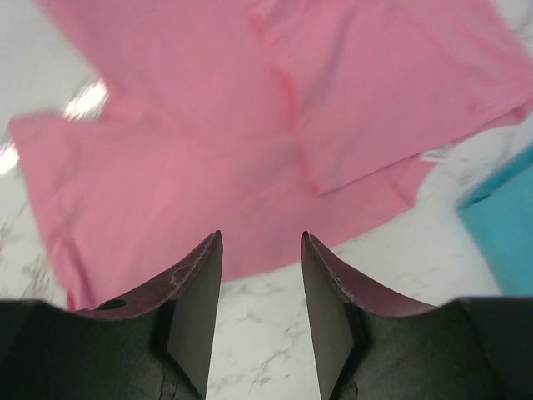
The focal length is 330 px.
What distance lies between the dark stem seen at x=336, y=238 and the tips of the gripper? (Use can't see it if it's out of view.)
can't see it

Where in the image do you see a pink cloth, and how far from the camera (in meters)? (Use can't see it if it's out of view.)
x=208, y=150, 0.284 metres

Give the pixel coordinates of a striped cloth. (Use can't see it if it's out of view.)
can't see it

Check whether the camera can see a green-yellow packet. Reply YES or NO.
NO

